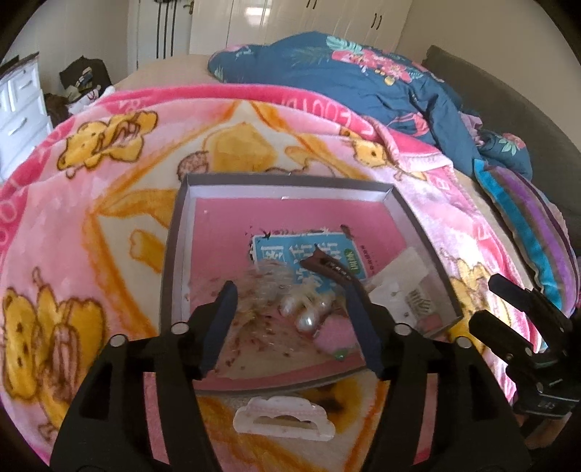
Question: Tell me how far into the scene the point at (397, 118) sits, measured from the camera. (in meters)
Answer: 0.533 m or so.

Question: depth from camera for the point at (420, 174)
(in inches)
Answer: 17.6 in from the camera.

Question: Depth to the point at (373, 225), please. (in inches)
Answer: The point at (373, 225) sits about 11.9 in away.

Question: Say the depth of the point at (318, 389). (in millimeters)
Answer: I'd estimate 157 mm.

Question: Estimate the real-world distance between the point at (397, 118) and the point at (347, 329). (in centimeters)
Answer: Roughly 60.6 cm in a straight line.

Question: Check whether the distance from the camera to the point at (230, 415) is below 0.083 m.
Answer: no

